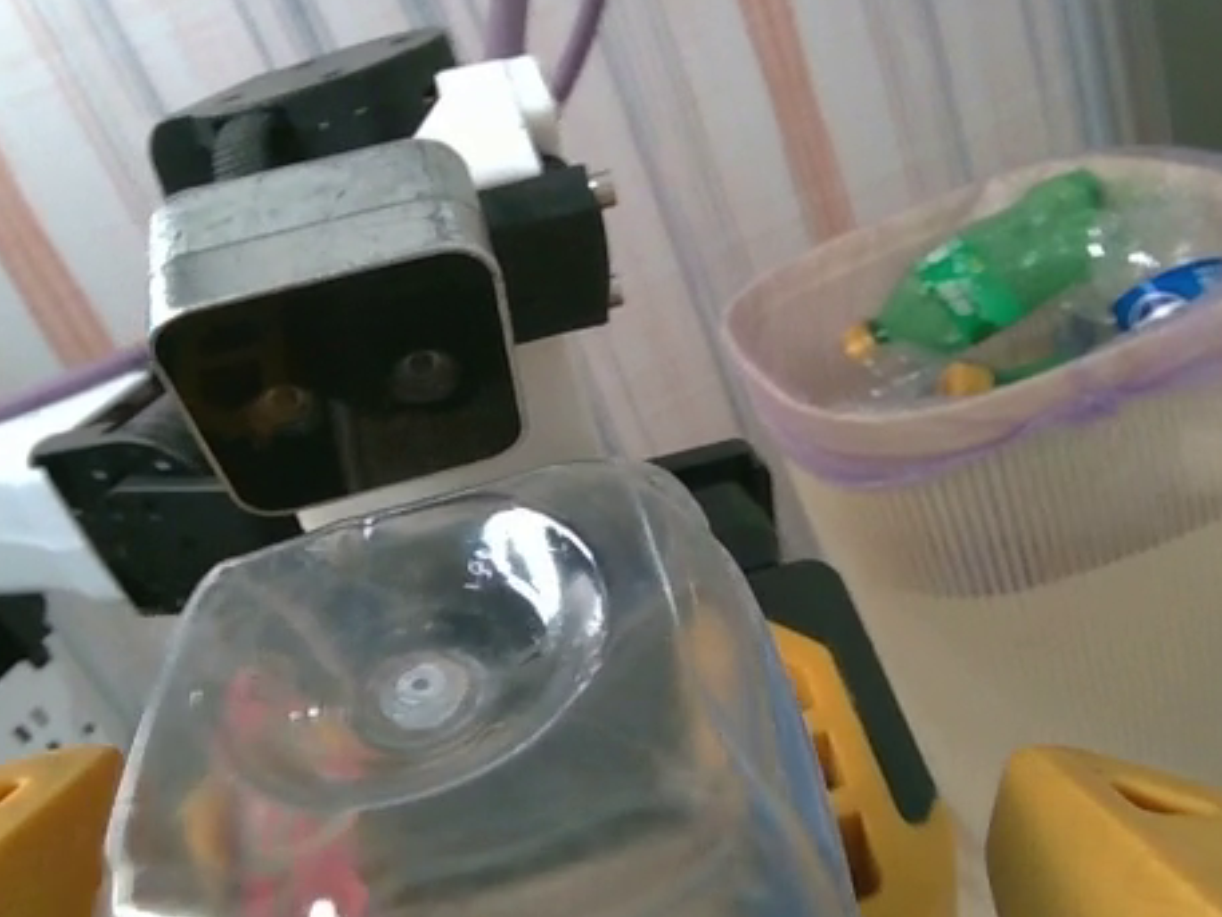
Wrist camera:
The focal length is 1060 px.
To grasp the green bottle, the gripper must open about 5.8 cm.
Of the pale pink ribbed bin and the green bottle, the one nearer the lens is the pale pink ribbed bin.
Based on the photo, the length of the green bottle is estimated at 15.4 cm.
